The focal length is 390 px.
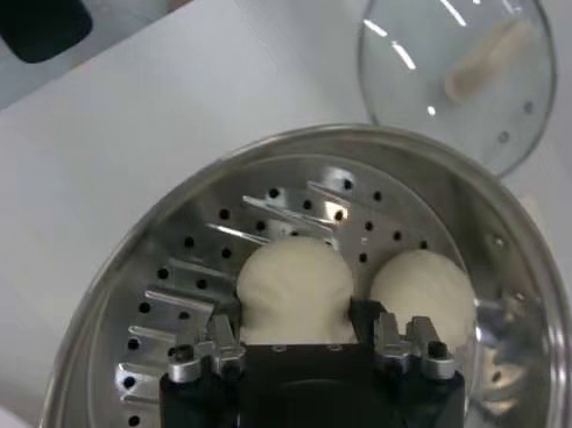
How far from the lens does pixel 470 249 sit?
0.930 feet

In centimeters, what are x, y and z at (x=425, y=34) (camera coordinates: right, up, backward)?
(16.5, 21.2, -45.7)

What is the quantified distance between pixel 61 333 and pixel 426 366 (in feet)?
1.098

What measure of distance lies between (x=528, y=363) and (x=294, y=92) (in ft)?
1.051

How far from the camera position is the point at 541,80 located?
1.673 feet

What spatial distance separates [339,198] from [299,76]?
205mm

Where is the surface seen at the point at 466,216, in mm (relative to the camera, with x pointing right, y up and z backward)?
(125, -2, -267)

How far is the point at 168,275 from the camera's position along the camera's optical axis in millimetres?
234

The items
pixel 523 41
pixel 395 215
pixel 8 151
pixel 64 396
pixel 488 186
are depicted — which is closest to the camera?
pixel 64 396

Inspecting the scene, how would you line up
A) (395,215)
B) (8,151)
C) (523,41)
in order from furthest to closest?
(523,41), (8,151), (395,215)

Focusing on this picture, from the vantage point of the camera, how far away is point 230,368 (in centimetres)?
14.6

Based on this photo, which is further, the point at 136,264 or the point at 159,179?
the point at 159,179

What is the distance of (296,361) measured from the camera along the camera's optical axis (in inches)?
6.14

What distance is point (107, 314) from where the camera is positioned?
0.703 feet

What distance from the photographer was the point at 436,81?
0.463 metres

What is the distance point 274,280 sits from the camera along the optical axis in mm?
226

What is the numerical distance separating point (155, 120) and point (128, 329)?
22.1cm

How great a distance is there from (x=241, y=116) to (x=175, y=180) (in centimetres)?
9.5

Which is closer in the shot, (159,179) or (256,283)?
(256,283)

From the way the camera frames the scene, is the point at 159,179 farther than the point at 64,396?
Yes

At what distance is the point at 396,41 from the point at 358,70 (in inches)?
2.37

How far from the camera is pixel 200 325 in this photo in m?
0.241

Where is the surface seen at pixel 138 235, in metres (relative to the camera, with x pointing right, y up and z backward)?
(-0.062, -0.009, -0.160)
